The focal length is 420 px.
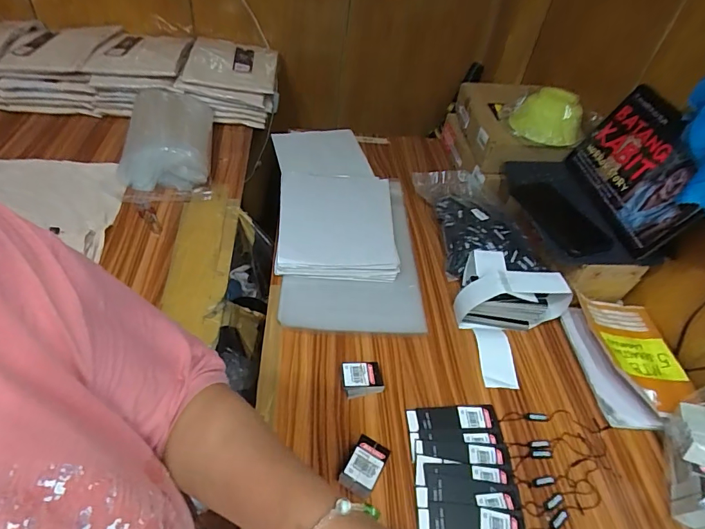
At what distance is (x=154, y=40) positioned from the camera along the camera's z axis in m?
1.069

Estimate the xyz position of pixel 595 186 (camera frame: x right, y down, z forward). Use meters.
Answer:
(0.424, -0.136, 0.776)

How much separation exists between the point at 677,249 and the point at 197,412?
72.3 centimetres

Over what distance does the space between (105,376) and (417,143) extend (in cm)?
99.1

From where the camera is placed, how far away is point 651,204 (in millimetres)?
684

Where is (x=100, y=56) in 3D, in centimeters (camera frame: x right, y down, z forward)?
(-59.3, -48.6, 95.8)

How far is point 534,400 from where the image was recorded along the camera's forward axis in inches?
24.24

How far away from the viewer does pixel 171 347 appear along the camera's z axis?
1.033ft

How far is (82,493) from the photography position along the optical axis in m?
0.193

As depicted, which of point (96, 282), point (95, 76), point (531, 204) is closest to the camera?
point (96, 282)

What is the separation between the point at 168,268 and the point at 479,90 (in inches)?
30.80

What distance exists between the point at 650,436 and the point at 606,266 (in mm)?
246

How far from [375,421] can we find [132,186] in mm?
661

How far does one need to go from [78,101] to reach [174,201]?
0.437 metres

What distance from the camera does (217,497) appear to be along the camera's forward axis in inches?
10.74

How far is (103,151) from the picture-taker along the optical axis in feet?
3.344

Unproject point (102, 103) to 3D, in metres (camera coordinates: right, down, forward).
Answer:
(-0.599, -0.385, 0.979)

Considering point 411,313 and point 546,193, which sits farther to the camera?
point 546,193

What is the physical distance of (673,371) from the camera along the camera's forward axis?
65.3 cm

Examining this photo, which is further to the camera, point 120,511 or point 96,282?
point 96,282

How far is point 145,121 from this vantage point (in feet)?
3.142

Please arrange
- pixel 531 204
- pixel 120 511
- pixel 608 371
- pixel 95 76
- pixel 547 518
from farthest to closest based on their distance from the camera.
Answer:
pixel 95 76, pixel 531 204, pixel 608 371, pixel 547 518, pixel 120 511

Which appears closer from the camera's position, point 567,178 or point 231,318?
point 231,318
